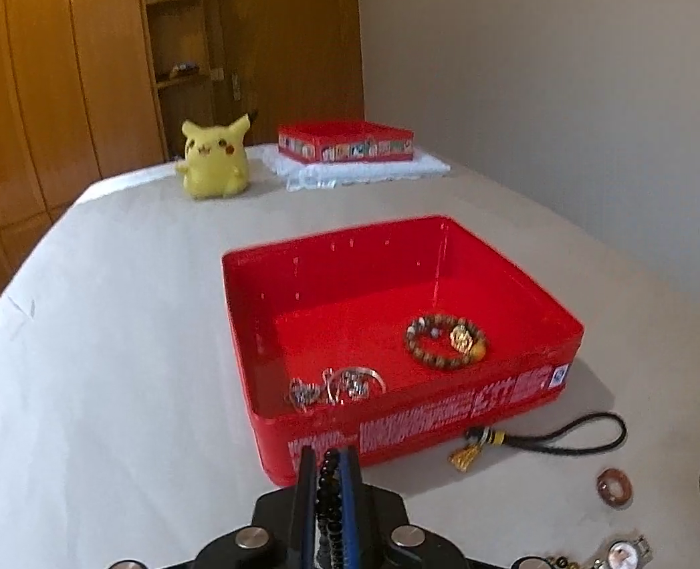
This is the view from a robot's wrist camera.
Work out which of the spot at pixel (660, 352) and the spot at pixel (6, 190) is closer to the camera. Answer: the spot at pixel (660, 352)
Between the red tin at (494, 412) and the yellow plush toy at (213, 158), how much farther out is the latter? Answer: approximately 422 millimeters
Which has more distance from the camera: the spot at pixel (644, 171) or the spot at pixel (629, 295)? Answer: the spot at pixel (644, 171)
distance from camera to the spot at pixel (211, 503)? Answer: approximately 225 millimeters
the depth at the spot at pixel (217, 203)? Answer: approximately 730 millimeters
I'm wondering how far the red tin at (494, 412) is from the yellow plush toy at (213, 158). Answer: approximately 635 millimeters
What's the depth of the spot at pixel (325, 299) in this frame? Answer: approximately 428 millimeters
